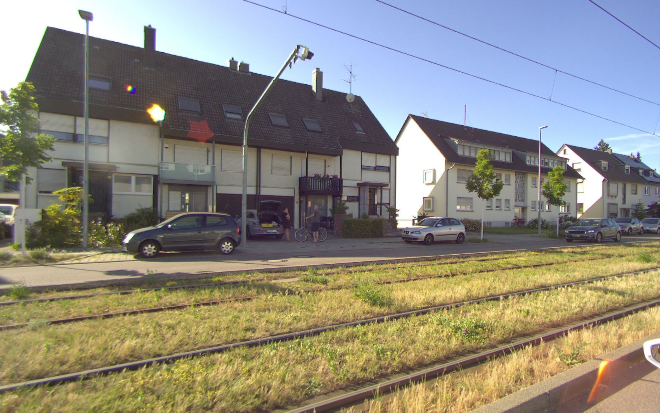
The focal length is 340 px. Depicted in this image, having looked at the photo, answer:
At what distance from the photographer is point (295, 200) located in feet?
79.5

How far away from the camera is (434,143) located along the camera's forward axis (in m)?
32.8

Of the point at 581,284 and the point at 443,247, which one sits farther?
the point at 443,247

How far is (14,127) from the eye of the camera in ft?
31.7

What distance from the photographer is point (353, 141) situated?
26.3m

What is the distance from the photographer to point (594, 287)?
6529 mm

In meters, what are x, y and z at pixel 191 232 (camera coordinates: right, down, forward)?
(-4.85, 0.79, 11.62)

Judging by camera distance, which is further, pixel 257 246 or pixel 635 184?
pixel 635 184

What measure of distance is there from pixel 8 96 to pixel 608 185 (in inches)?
2411

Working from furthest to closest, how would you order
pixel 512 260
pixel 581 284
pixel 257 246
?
pixel 257 246, pixel 512 260, pixel 581 284

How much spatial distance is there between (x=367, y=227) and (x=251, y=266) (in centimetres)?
1260

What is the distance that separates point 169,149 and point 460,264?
17.7m

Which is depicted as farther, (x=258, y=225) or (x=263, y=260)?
(x=258, y=225)

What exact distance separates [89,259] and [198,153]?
1197 cm

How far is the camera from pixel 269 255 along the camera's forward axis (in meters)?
11.3

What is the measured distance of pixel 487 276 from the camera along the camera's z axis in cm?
752

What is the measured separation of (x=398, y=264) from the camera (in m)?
9.28

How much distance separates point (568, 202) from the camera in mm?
43166

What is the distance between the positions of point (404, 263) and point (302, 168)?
16.3 metres

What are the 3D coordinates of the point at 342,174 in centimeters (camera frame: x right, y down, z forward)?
(80, -257, 2626)

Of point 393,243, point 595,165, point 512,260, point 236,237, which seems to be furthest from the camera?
point 595,165

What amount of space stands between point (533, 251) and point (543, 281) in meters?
6.17

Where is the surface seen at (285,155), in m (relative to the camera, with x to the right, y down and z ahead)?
(-3.33, -3.64, 23.93)
